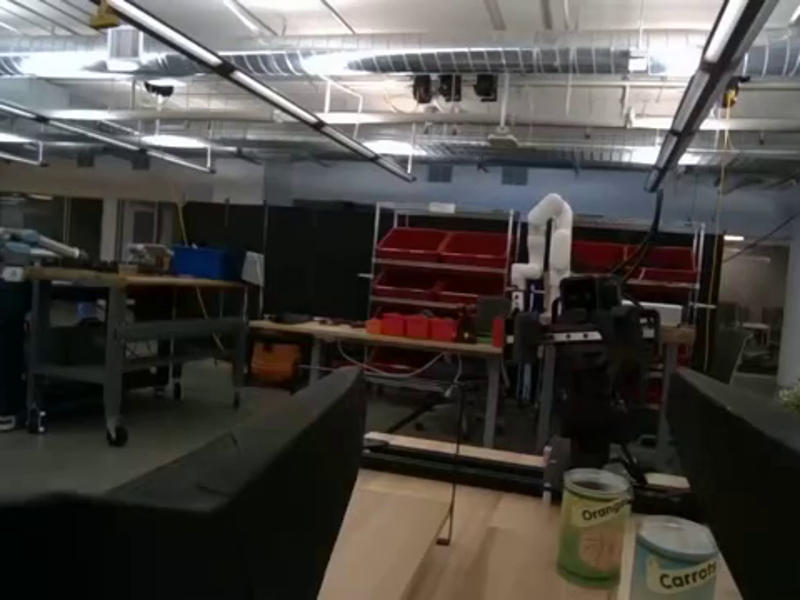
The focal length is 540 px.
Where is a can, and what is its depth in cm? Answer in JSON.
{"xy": [597, 499], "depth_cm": 52.2}
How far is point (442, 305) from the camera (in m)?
3.427
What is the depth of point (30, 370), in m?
3.058
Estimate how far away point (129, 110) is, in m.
4.483
